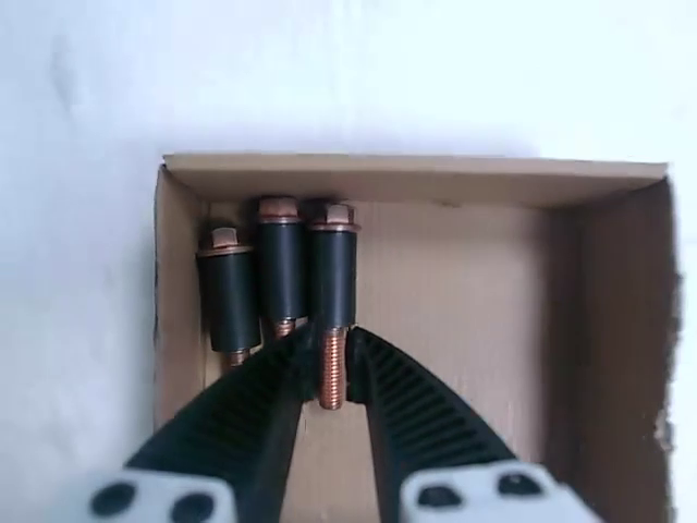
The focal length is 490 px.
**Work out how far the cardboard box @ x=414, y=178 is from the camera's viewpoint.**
15.3 centimeters

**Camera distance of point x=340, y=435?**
19.2 centimeters

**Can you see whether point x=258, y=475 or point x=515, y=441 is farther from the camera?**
point x=515, y=441

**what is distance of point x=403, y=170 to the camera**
14.4 centimeters

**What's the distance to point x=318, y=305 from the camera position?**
17.7 centimeters

